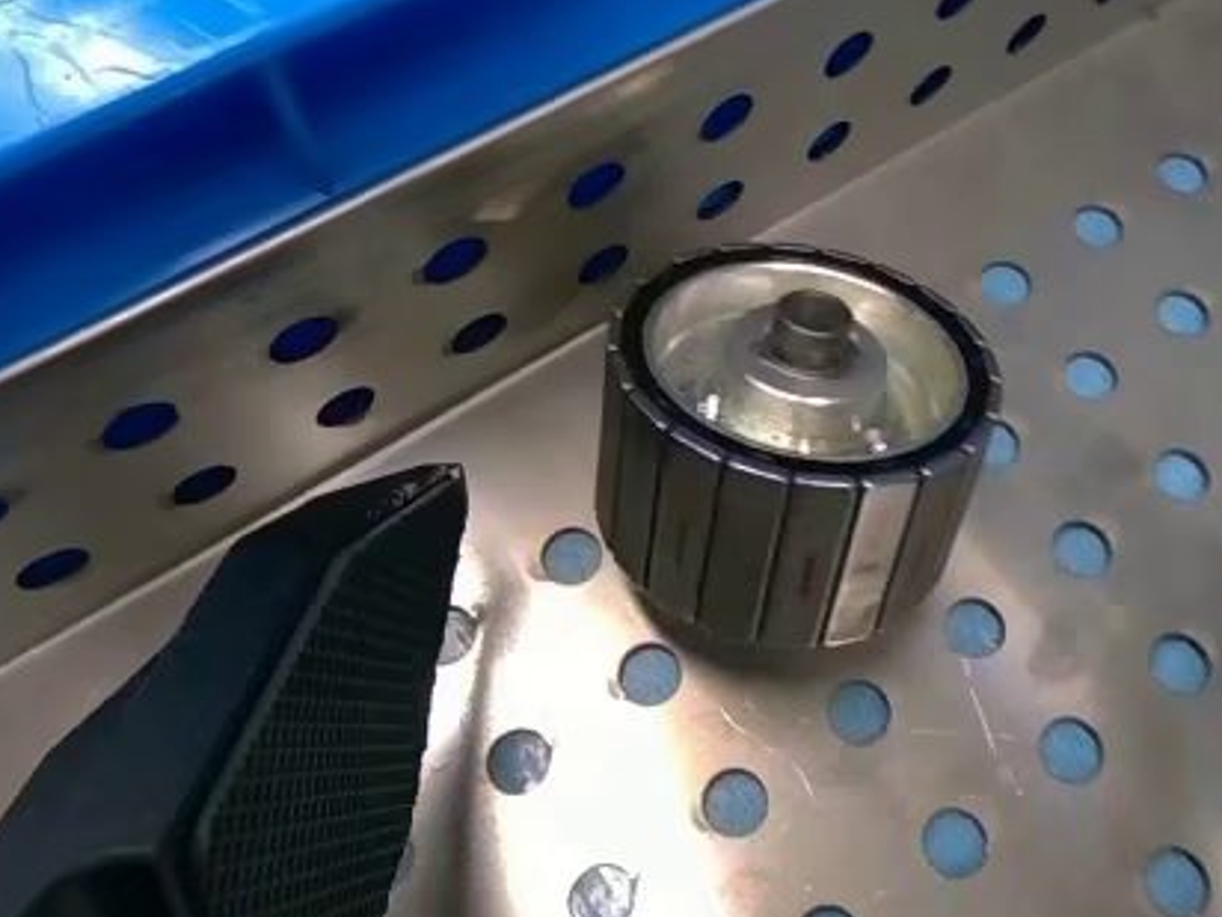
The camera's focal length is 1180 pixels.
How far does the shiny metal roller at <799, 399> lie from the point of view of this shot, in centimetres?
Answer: 10.8cm
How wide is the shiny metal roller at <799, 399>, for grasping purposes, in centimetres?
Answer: 3.5cm
